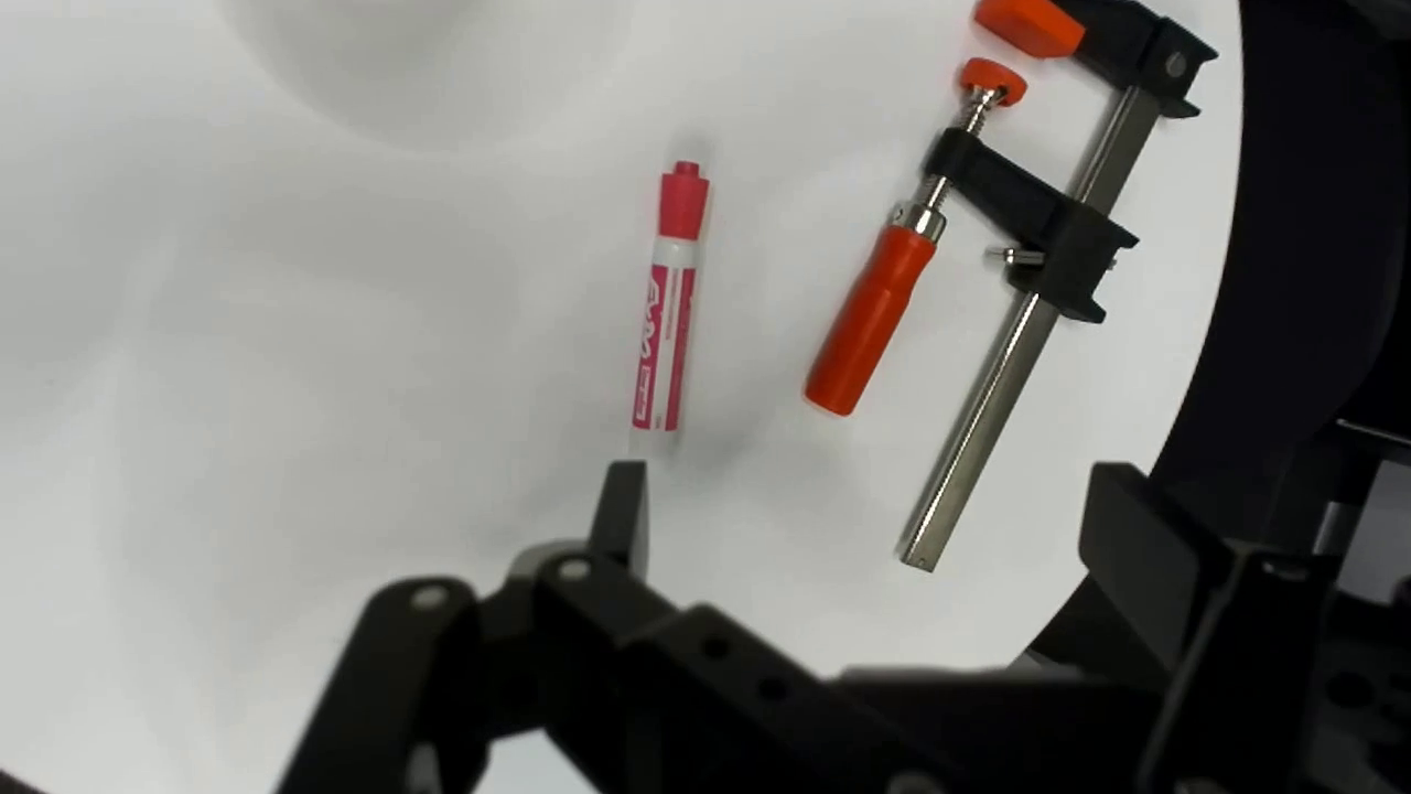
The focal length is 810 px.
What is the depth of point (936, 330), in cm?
36.3
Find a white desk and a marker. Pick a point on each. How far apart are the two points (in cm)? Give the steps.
White desk: at (354, 442), depth ≈ 30.6 cm
Marker: at (667, 330), depth ≈ 32.0 cm
Difference in the image plane ≈ 12.5 cm
Depth difference = 32.0 - 30.6 = 1.4 cm
Total distance = √(difference in the image plane² + depth difference²) = √(12.5² + 1.4²) = 12.6 cm
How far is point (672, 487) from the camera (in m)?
0.35
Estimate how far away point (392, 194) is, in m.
0.29
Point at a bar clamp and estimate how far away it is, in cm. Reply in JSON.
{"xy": [1063, 254], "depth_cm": 34.9}
